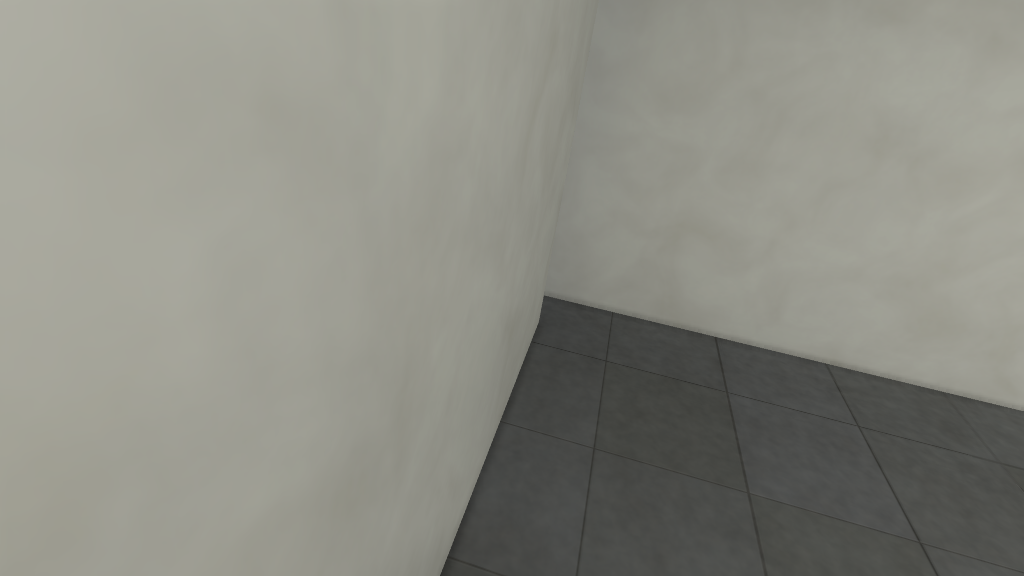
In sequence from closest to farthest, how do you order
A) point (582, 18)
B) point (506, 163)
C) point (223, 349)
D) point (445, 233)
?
point (223, 349), point (445, 233), point (506, 163), point (582, 18)

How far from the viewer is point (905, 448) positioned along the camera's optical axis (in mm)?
2138

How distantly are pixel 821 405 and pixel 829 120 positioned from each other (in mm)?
1353

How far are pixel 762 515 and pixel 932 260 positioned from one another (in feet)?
5.152

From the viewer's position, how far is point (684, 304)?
2.706 meters

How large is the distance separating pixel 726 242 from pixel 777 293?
0.408 metres

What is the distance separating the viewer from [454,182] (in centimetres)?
70.2

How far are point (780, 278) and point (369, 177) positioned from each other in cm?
257.2

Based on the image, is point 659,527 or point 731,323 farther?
point 731,323

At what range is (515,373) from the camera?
6.938 feet

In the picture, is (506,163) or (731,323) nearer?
(506,163)

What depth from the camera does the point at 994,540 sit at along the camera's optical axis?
1768 millimetres

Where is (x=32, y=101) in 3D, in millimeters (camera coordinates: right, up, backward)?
(-190, 74, -187)

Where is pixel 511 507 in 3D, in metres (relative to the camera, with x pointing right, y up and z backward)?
(-0.002, -0.760, -1.633)

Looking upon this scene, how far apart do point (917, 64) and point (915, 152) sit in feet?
1.217

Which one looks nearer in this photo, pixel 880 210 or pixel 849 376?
pixel 880 210

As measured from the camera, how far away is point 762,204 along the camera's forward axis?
7.721ft

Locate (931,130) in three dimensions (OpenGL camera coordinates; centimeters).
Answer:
(181.8, 68.3, -204.3)

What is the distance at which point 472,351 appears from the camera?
1.109 m

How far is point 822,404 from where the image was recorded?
2.335 m

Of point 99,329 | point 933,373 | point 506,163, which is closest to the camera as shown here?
point 99,329

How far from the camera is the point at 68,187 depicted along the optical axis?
0.678 feet

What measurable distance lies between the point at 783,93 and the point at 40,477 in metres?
2.568
